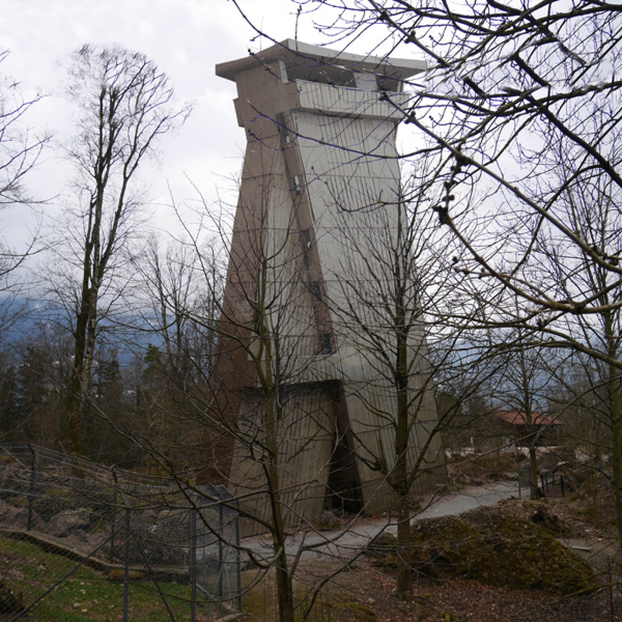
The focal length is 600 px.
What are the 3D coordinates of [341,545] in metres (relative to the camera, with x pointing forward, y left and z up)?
(4.73, -0.24, -1.86)

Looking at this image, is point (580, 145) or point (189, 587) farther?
point (189, 587)

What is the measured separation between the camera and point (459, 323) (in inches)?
120

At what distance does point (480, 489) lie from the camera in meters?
19.0

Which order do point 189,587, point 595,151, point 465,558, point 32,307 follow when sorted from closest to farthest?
1. point 595,151
2. point 189,587
3. point 465,558
4. point 32,307

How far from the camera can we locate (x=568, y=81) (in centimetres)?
331

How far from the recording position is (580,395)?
11.8ft

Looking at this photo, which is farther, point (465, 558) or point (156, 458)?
point (465, 558)

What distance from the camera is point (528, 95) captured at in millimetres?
2938

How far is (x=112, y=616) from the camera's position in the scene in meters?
7.25

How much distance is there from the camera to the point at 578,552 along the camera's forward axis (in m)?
10.9

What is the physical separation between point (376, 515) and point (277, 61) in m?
11.1

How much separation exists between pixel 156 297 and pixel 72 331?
28.1ft

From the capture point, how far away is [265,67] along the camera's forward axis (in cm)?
339

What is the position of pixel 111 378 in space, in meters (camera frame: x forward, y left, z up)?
(26.91, 8.95, -3.01)

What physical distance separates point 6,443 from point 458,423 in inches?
318

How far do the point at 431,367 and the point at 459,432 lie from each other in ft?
14.3

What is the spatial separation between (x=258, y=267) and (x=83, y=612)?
183 inches

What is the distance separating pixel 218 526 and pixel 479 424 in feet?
35.2

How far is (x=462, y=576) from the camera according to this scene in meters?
9.96

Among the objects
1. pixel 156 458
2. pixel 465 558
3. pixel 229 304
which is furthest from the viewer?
pixel 465 558

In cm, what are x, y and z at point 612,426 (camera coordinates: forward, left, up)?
(785, -396, -151)
